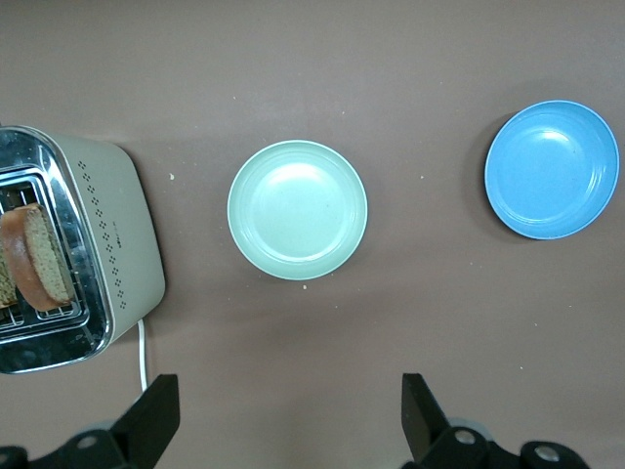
distance the spot at pixel <161, 257> to the mint-green plate at <298, 209>	8.5 in
d(the toaster at <108, 245>, the spot at pixel <324, 183>)	11.4 in
camera-to-blue plate at <552, 169> distance	21.7 in
depth to the spot at pixel <324, 183>	21.6 in
nearest pick (the spot at pixel <548, 106>, the spot at pixel <355, 409>)	The spot at pixel <548, 106>
camera distance difference the mint-green plate at <298, 209> vs the toaster at <108, 245>	5.6 in
distance from the blue plate at <552, 169> to the spot at pixel <434, 251>	8.2 in
far object the spot at pixel <2, 221> vs the spot at pixel <161, 257>	The spot at pixel <161, 257>
